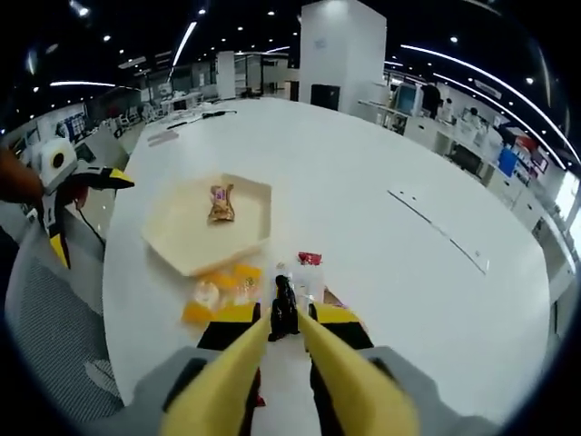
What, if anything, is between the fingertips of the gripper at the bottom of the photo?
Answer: A small, dark, glossy-looking object appears between the fingertips.
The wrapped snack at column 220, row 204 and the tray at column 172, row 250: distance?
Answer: 104 millimeters
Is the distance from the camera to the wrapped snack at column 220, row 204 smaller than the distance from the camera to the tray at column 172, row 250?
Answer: no
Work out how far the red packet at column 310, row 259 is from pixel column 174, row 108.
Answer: 5671 millimeters
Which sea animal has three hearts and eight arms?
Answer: The octopus has three hearts and eight arms.
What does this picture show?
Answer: A fisheye view from a gripper with yellow fingers shows a white table in an office, with small wrapped packets and a shallow cream tray on it, and another gripper at the left.
